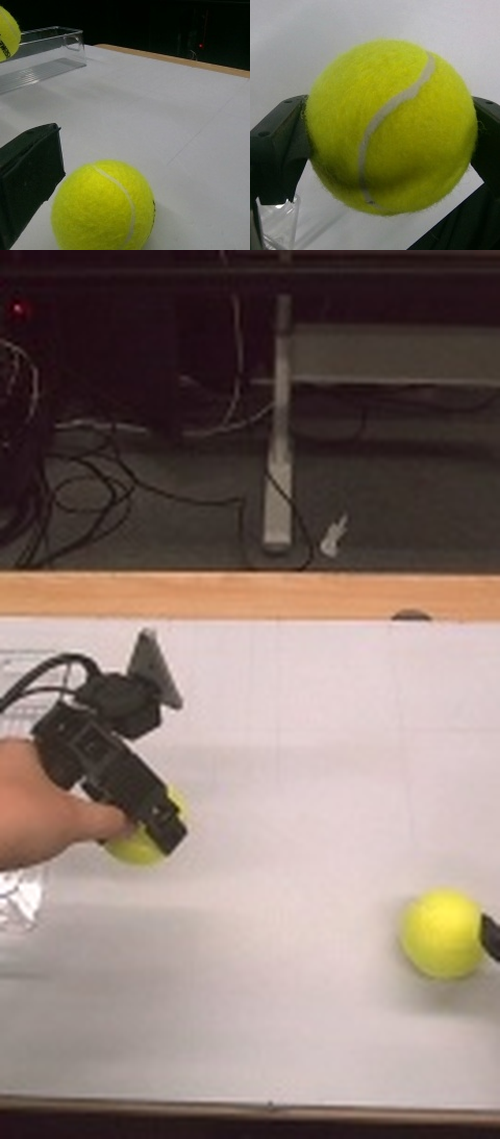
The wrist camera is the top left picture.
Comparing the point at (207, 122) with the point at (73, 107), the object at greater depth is the point at (73, 107).
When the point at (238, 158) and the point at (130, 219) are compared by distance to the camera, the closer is the point at (130, 219).
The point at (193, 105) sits 328 mm from the camera.
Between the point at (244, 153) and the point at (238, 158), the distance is 12 mm.
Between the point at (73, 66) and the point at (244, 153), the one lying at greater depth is the point at (73, 66).
